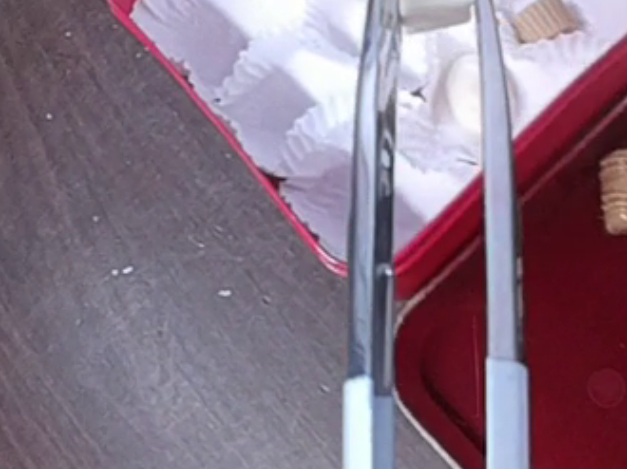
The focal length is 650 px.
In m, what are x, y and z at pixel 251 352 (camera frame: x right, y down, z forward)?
(-0.026, 0.048, 0.260)

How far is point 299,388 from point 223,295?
0.166 feet

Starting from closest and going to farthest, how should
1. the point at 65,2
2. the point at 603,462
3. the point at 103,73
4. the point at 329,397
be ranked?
the point at 603,462, the point at 329,397, the point at 103,73, the point at 65,2

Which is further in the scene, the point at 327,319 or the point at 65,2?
the point at 65,2

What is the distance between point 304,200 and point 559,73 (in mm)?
111

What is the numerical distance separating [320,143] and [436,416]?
0.365ft

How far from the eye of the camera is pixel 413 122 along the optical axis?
0.779 feet

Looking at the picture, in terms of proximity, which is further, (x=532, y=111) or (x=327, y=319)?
(x=327, y=319)

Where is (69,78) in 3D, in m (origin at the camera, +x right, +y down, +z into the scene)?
(-0.132, -0.081, 0.322)

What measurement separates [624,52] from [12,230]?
292mm

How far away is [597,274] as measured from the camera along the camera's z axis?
0.225m

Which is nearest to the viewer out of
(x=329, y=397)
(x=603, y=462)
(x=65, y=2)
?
(x=603, y=462)

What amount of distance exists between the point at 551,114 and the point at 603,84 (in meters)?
0.024

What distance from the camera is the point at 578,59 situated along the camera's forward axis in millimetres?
224

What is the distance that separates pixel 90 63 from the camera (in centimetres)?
32.0

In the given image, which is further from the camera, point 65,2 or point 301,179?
point 65,2

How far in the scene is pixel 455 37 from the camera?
0.807 ft

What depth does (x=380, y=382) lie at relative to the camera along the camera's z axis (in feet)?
0.253

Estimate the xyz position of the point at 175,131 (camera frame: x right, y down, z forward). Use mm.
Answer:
(-65, -47, 294)

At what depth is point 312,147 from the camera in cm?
24.6

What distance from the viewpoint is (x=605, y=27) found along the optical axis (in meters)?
0.236

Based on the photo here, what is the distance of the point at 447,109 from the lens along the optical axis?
24.1cm

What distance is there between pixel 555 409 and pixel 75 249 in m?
0.224
